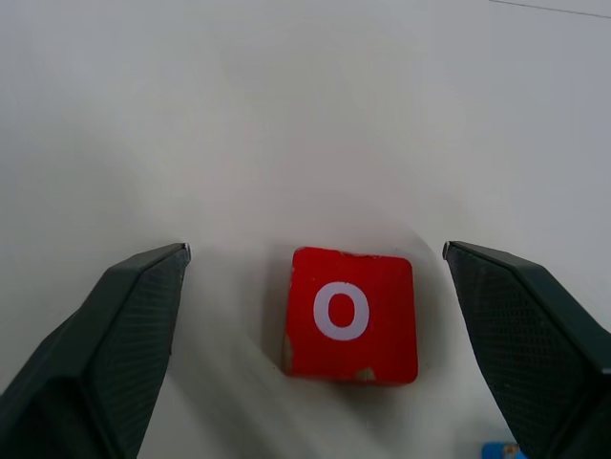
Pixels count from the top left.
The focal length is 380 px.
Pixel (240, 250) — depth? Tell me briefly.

I'd estimate 10.6cm.

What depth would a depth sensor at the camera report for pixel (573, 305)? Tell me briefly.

The camera is 6.3cm from pixel (573, 305).

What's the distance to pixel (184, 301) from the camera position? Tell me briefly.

It's roughly 9.7cm from the lens.

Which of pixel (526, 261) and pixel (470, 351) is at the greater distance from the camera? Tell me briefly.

Farther: pixel (470, 351)

